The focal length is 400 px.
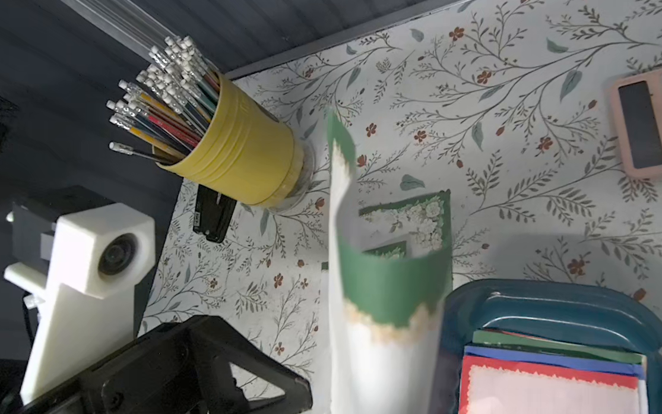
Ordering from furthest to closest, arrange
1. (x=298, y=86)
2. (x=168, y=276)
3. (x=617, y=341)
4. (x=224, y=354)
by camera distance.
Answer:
(x=168, y=276) > (x=298, y=86) > (x=617, y=341) > (x=224, y=354)

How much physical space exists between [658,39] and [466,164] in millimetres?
195

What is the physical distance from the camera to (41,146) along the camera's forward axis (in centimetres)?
63.6

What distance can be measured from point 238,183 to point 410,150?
0.659ft

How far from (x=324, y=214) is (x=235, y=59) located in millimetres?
405

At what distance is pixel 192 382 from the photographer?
0.763 ft

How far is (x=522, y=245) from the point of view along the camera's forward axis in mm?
338

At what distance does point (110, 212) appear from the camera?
0.189 meters

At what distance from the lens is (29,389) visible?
0.603ft

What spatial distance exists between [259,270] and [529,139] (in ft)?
1.202

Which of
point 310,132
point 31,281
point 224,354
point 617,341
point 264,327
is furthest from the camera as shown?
point 310,132

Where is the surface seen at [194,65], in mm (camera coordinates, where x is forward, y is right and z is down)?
(413, -126, -125)

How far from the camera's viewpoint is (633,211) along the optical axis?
289 mm

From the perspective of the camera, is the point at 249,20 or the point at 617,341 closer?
the point at 617,341

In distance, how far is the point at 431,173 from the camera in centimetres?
42.6

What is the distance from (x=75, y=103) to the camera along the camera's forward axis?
2.191 ft

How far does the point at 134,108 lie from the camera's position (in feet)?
1.508

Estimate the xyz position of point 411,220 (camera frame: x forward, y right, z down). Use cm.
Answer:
(42.2, 8.8, 1.4)

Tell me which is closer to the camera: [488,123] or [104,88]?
[488,123]

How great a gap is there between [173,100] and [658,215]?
42.6 cm

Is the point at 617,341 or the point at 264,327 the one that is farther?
the point at 264,327

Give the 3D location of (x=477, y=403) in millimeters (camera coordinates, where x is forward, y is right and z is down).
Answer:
(302, 119, 149)

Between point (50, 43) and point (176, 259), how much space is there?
1.094 ft
